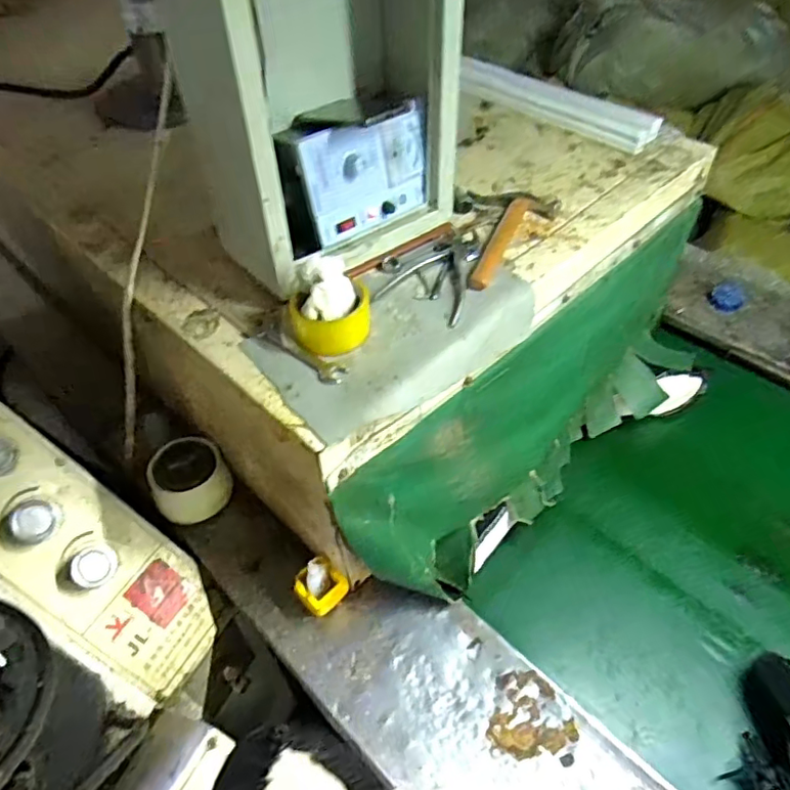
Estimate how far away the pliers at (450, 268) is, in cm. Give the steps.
Edges: (476, 238), (448, 326)
Real span across the line of sight ≈ 12.3 cm
Span in the image = √((476 - 448)² + (326 - 238)²) = 92 px
Focal length ≈ 600 px
Depth = focal length × real span / span in the image = 600 × 12.3 / 92 = 80.2 cm
